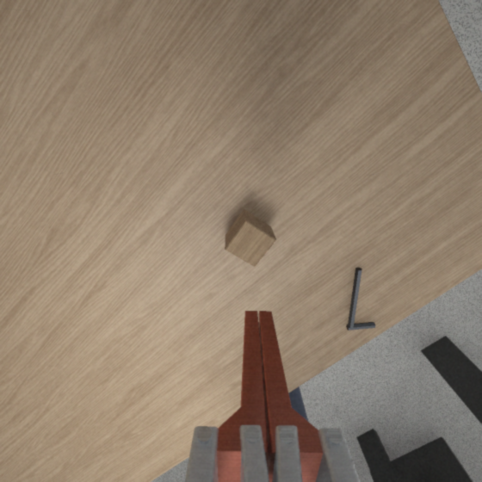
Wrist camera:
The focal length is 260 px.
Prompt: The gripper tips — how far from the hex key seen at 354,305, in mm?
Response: 199 millimetres.

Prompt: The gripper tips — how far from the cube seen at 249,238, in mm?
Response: 96 millimetres.

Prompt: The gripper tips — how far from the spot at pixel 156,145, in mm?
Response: 170 millimetres.

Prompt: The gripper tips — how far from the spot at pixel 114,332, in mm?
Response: 237 millimetres.

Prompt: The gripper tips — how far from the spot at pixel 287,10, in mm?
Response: 219 millimetres.

